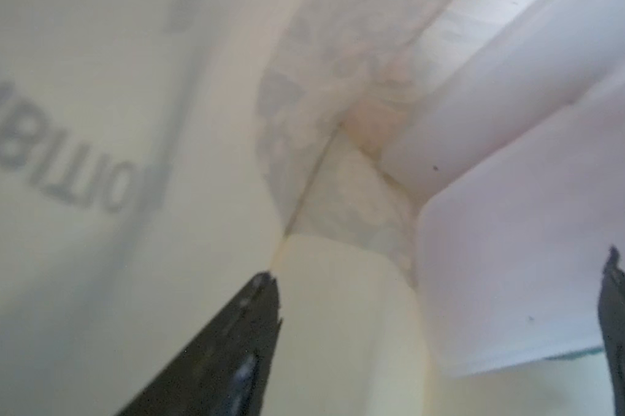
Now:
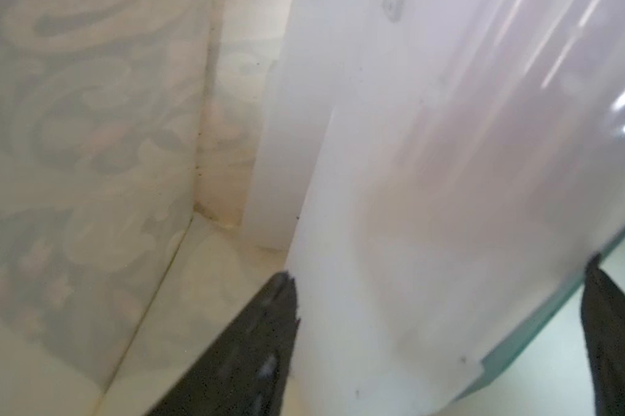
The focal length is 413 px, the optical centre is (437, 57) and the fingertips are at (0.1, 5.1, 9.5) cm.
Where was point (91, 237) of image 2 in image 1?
[298, 117]
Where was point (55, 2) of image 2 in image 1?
out of view
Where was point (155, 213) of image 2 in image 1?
[325, 116]
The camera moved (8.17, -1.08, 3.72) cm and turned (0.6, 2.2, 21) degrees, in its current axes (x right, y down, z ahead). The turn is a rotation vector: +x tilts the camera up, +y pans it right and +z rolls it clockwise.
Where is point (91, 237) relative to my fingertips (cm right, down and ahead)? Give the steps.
Match in image 1: (298, 117)
Lens distortion: small
Corrected for the turn = (298, 117) rotated by (-0.6, -2.2, -21) degrees = (312, 172)
Shift in x = 312 - 91 = 221 px
Pixels from centre = 312 - 437 = -125 px
Depth = (focal length × move right - pixels from centre × move ahead) / shift = (413 × 8.17 - (-125) × 3.72) / 221 = (3374.21 - (-465)) / 221 = 3839.21 / 221 = 17.4 cm
Right of the camera ≈ -14.6 cm
Down from the camera ≈ 7.1 cm
Offset = (right, down, depth) - fingertips = (-14.6, 7.1, 17.4) - (0.1, 5.1, 9.5) = (-14.7, 2.0, 7.9) cm
Between the fingers? no
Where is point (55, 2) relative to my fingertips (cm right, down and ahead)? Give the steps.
Match in image 1: out of view, so can't triangulate
Depth ≈ 12.1 cm
Right of the camera = (x - centre x) × depth / focal length = (55 - 437) × 12.1 / 413 = -11.2 cm
Down from the camera = (y - centre y) × depth / focal length = (2 - 57) × 12.1 / 413 = -1.6 cm
Offset = (right, down, depth) - fingertips = (-11.2, -1.6, 12.1) - (0.1, 5.1, 9.5) = (-11.3, -6.7, 2.6) cm
Between the fingers? no
